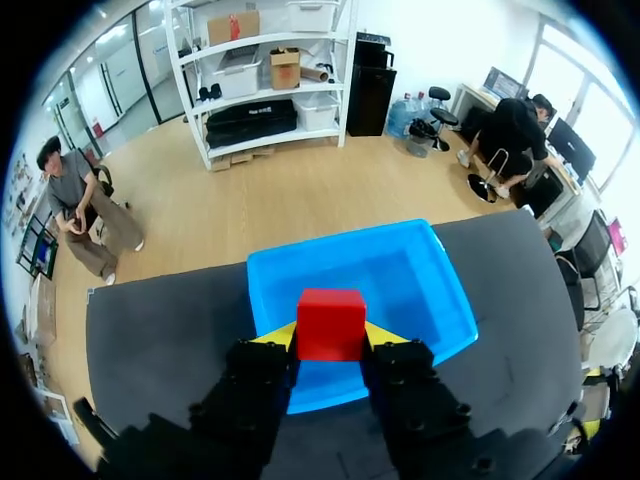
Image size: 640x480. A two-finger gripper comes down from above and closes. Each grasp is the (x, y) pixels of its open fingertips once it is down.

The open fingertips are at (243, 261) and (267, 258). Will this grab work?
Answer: No

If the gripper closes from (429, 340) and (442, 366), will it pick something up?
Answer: Yes

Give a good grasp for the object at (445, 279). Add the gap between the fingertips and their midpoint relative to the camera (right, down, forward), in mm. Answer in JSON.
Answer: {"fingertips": [[348, 227], [357, 268]], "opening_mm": 59, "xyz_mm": [29, 3, 260]}

